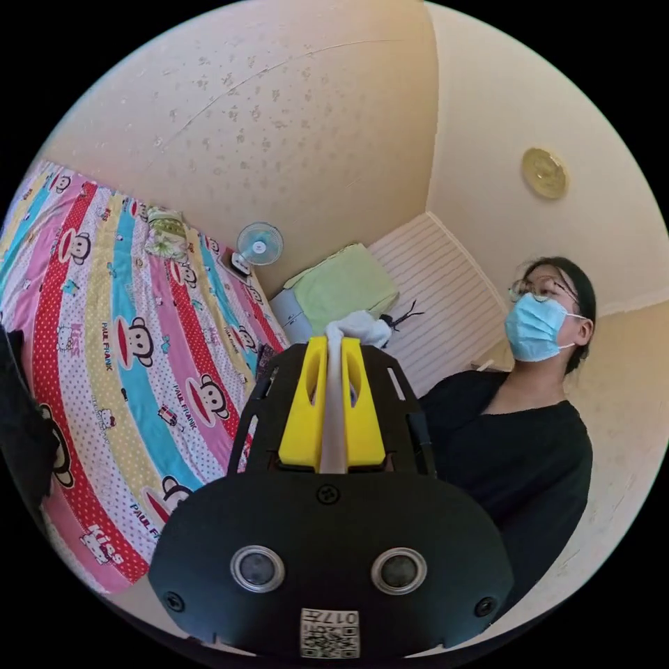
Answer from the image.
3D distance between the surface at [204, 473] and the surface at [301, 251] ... 2.0 m
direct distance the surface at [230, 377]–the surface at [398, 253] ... 2.5 m
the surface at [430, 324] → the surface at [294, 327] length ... 1.7 m
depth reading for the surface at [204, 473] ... 0.4 m
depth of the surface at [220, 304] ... 1.0 m
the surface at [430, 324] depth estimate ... 2.3 m
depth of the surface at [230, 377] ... 0.8 m
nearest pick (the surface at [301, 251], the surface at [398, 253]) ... the surface at [301, 251]
